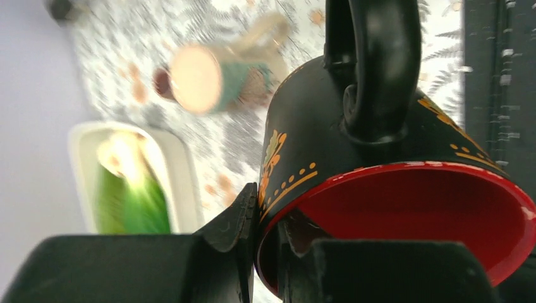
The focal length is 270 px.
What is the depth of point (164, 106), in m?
0.509
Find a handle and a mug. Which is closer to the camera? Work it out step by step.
Handle: at (373, 26), depth ≈ 7.1 cm
Mug: at (217, 71), depth ≈ 26.9 cm
Compare the depths: 7.1 < 26.9
Answer: handle
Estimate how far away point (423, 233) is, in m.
0.147
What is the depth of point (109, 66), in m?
0.554
